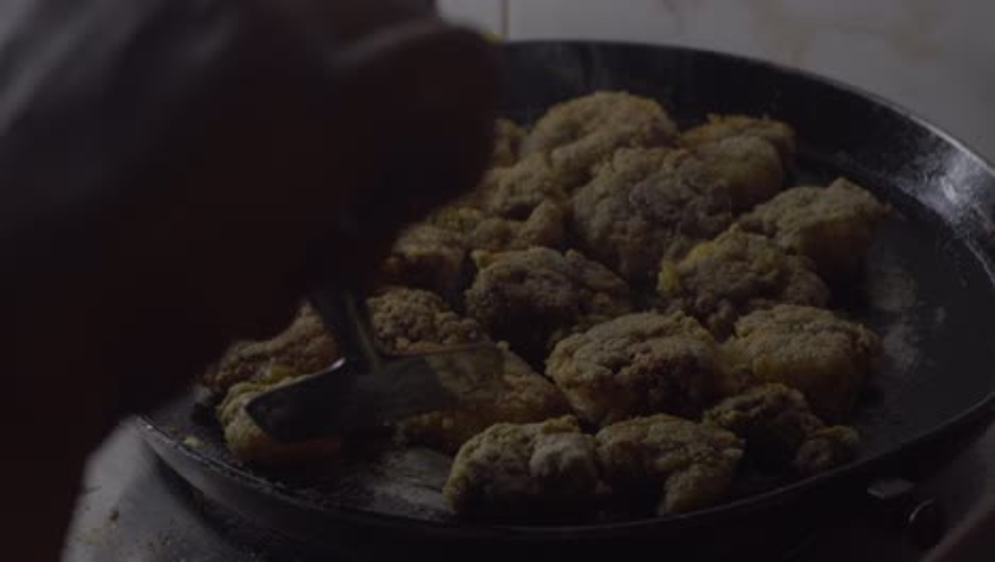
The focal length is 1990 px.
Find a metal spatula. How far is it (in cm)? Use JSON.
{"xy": [373, 382], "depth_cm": 64.3}
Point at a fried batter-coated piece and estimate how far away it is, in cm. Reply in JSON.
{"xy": [638, 369], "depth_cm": 71.4}
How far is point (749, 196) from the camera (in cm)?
85.1
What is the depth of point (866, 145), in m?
0.895
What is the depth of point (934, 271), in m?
0.815
